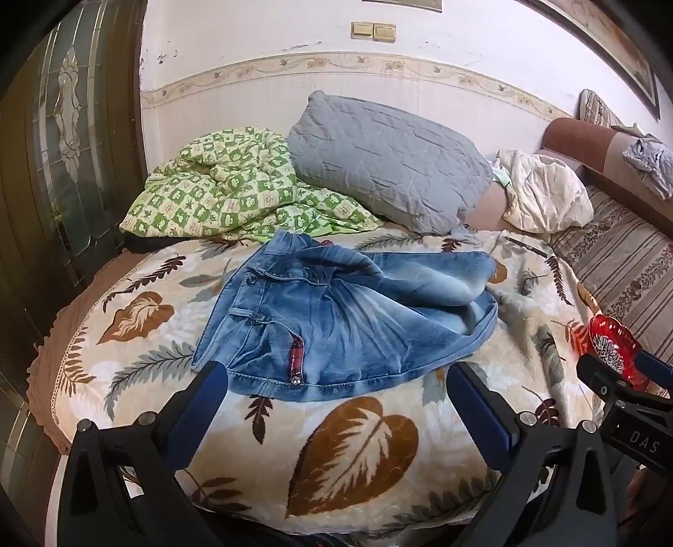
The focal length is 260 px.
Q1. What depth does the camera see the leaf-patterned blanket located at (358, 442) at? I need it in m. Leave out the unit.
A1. 0.224

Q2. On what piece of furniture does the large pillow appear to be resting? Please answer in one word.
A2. Bed

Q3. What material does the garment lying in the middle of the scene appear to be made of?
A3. Blue denim

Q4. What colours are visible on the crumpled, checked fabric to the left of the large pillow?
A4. Green and white

